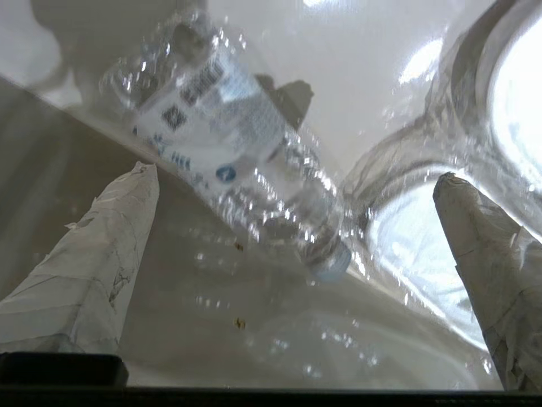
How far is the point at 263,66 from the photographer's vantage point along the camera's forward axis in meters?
0.22

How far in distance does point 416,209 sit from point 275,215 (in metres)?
0.10

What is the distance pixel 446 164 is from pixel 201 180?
0.17 m

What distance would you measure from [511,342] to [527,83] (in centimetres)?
17.6

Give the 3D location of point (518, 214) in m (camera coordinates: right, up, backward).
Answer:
(0.172, -0.008, -0.252)

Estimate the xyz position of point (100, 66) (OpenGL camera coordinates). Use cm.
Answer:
(-10.2, 8.2, -21.5)

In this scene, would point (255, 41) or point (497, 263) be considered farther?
point (255, 41)

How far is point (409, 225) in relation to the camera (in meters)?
0.26

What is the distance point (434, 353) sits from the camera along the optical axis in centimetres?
33.3

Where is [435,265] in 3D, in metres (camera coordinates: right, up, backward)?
(0.124, -0.047, -0.274)

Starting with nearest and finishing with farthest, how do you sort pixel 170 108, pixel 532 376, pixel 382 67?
pixel 532 376 → pixel 170 108 → pixel 382 67

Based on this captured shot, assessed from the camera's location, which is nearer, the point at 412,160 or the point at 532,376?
the point at 532,376

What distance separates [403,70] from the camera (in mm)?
230

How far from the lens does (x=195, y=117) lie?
167 mm

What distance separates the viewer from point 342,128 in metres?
0.25

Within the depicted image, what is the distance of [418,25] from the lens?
0.22 m

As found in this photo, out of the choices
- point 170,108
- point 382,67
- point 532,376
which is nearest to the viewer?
point 532,376

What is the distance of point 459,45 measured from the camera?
0.23 m

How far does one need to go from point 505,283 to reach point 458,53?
7.56 inches

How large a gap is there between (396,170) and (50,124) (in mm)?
233

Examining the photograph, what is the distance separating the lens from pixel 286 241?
234mm

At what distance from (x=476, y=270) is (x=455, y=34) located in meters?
0.18
